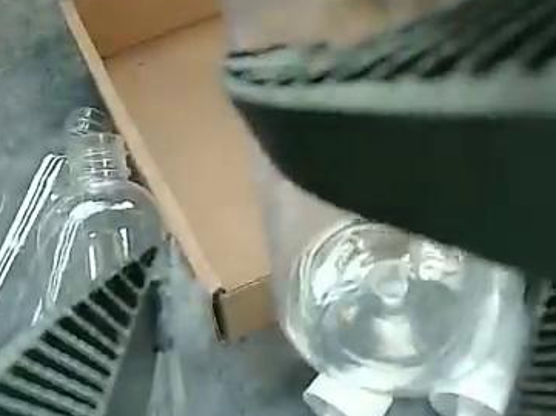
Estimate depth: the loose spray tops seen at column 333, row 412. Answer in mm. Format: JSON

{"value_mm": 214}

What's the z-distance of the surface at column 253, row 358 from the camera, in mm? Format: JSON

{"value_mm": 240}

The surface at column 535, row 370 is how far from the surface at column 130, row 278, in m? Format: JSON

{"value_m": 0.059}

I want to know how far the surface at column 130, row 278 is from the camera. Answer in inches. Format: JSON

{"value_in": 4.2}

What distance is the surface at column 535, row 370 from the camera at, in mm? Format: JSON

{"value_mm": 100}

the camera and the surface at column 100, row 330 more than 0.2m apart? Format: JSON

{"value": false}

